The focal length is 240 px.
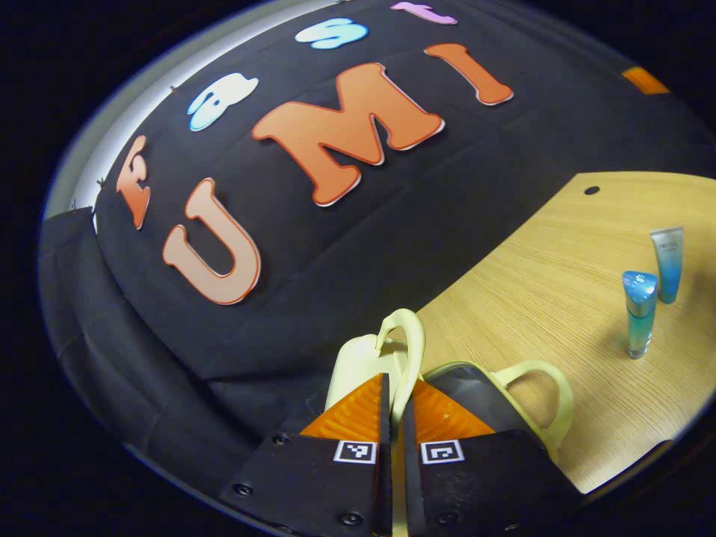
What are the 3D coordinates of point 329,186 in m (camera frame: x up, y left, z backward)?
(0.197, 0.066, -0.482)

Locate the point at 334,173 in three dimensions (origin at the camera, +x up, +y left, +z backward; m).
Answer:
(0.231, 0.056, -0.477)

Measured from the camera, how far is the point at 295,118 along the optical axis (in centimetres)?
43.7

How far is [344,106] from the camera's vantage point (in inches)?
16.88

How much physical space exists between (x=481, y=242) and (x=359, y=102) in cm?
49.0

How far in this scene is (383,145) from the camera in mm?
466

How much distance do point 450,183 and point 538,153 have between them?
335mm

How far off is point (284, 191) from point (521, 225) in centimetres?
60.9

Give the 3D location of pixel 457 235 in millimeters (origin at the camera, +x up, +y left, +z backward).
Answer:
(92, -236, -531)

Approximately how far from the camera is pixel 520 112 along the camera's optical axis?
1.408 ft

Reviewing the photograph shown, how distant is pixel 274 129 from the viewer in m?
0.442

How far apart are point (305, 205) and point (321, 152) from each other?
13.9 cm

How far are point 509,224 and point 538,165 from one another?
0.817 ft

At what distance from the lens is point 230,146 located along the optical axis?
45.0 centimetres

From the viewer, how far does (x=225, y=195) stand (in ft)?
1.560

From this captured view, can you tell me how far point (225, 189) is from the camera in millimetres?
473

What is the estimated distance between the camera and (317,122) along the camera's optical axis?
442 mm

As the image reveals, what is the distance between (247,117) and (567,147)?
34.89 inches
